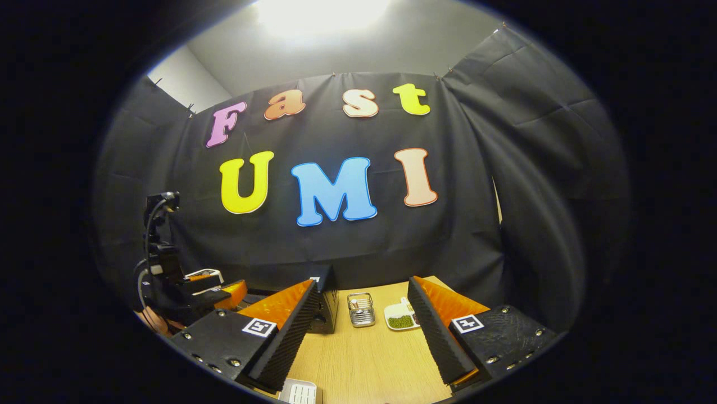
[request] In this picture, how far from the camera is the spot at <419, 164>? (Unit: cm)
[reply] Maybe 78.9 centimetres.
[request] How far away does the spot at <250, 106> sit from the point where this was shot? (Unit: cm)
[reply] 80.8 centimetres, roughly.
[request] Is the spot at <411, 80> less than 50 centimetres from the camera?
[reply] no
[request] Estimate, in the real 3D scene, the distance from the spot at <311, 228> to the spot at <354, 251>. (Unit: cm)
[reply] Roughly 21.2 centimetres.
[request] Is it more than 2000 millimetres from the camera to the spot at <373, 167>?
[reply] no
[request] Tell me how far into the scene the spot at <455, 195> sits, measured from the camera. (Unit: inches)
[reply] I'd estimate 30.4 inches.
